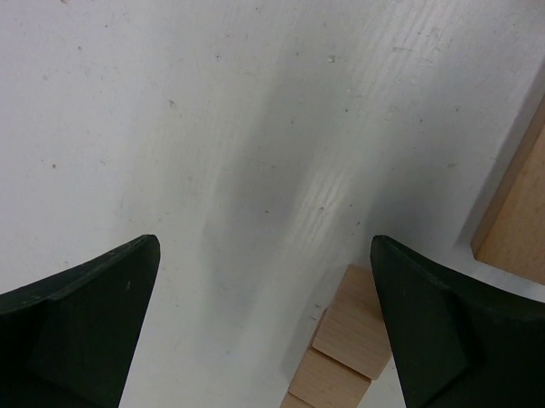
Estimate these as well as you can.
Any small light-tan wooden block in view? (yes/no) Yes
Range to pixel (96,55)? About 190 mm from the camera.
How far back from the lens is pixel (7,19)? 207 mm, roughly.
